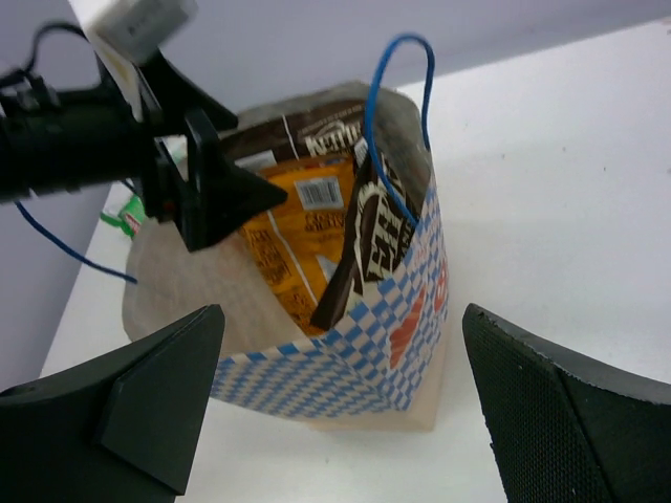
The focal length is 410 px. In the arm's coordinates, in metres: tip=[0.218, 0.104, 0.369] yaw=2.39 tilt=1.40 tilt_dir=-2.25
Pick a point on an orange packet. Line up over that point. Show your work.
Orange packet: at (288, 236)
Going straight down, the gripper lands at: (473, 424)
Error right in the image: about -0.135 m
Error up in the image: about 0.167 m
Image right, in the arm's axes = (cos(yaw), sin(yaw)) = (cos(2.39), sin(2.39)) = (-0.731, 0.683)
Image up, in the arm's axes = (-sin(yaw), cos(yaw)) = (-0.683, -0.731)
Move = error right * image right + error up * image up = -0.135 * (-0.731, 0.683) + 0.167 * (-0.683, -0.731) = (-0.015, -0.214) m
Target = tip + move = (0.218, 0.104) + (-0.015, -0.214) = (0.203, -0.110) m
Length of the move = sqrt((-0.015)^2 + (-0.214)^2) = 0.215 m
Already lined up (within 0.02 m)? 0.215 >= 0.02, so no
